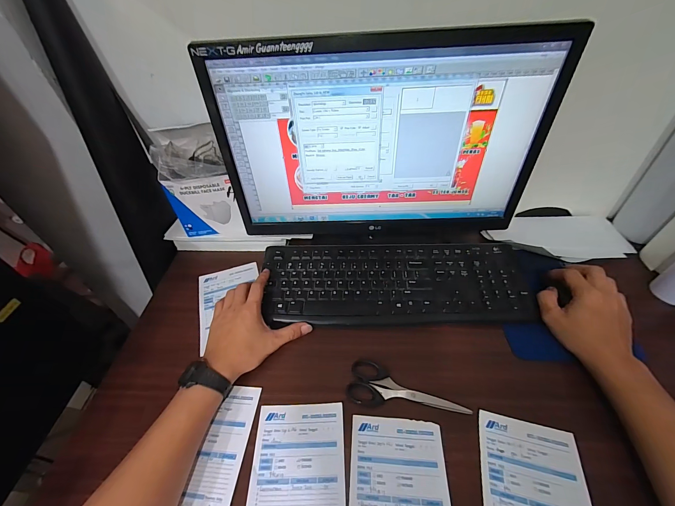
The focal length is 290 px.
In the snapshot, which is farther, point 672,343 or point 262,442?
point 672,343

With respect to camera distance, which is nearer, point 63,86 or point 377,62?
point 377,62

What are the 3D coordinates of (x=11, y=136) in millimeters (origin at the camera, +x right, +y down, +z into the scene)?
(-626, -225, 557)

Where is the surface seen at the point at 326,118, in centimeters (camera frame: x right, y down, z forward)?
(-1.3, -17.5, 37.5)

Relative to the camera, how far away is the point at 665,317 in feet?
1.468

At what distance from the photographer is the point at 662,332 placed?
44.5 cm

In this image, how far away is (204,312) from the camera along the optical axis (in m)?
0.486

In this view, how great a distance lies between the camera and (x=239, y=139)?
395 mm

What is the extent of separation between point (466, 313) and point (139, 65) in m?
0.622

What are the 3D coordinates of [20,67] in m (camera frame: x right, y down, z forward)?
(-0.427, -0.251, 0.392)

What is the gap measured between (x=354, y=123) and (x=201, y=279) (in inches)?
15.01

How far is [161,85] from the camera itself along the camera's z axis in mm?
460

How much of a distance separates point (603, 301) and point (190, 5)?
2.293 feet

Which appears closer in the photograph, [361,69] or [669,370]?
[361,69]

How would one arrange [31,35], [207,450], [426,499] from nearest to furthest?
[426,499] → [207,450] → [31,35]

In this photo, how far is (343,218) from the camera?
480 millimetres

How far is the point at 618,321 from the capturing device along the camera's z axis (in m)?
0.375

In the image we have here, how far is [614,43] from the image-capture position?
1.548 ft

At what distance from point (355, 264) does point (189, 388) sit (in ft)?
0.972

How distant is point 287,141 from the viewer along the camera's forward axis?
0.395 metres

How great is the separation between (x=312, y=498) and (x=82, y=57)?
644 millimetres

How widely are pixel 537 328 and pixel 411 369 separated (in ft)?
0.638

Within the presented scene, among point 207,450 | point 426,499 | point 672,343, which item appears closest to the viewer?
point 426,499
